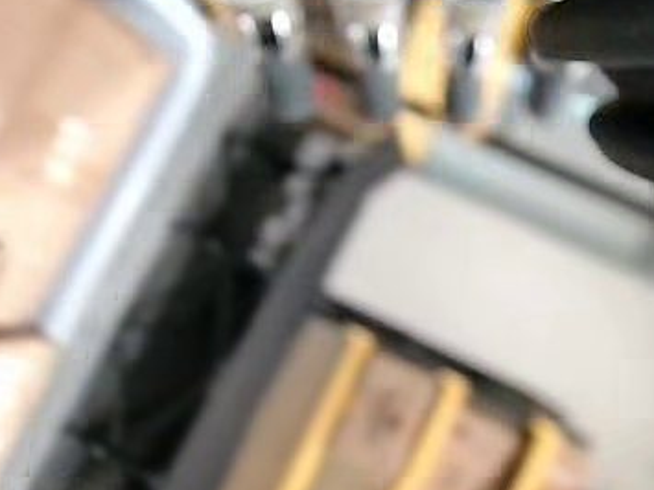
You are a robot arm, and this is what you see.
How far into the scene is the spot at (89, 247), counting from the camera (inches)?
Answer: 20.5 inches
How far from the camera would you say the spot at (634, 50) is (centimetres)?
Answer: 5.7 centimetres
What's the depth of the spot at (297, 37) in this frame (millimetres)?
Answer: 145 millimetres
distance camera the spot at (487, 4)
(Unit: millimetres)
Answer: 128 millimetres
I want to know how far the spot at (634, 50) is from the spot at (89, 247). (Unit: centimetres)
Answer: 52.1 centimetres
